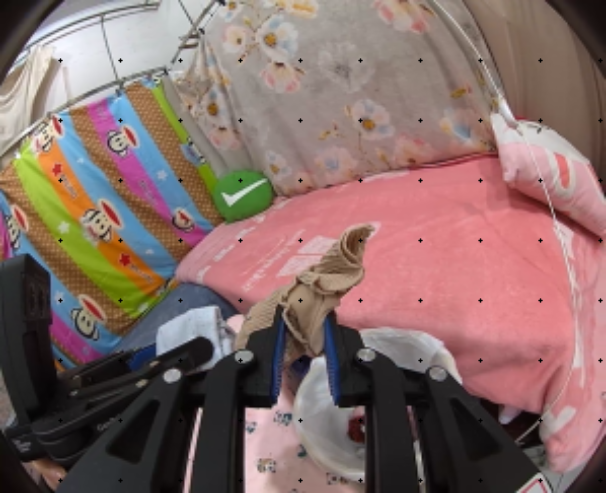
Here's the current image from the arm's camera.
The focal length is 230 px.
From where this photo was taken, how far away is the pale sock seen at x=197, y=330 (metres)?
0.149 m
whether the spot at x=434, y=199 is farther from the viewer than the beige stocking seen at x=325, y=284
Yes
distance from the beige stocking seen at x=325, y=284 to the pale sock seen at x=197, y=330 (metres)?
0.103 m
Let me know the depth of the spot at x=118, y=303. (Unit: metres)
0.841 m
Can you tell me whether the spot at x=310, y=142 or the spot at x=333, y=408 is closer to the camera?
The spot at x=333, y=408
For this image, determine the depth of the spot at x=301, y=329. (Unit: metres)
0.108 m
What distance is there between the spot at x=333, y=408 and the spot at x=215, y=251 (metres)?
0.874 m
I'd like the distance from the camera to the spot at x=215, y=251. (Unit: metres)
1.043 m
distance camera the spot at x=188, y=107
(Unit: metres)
1.015 m
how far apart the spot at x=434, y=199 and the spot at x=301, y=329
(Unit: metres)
0.603 m
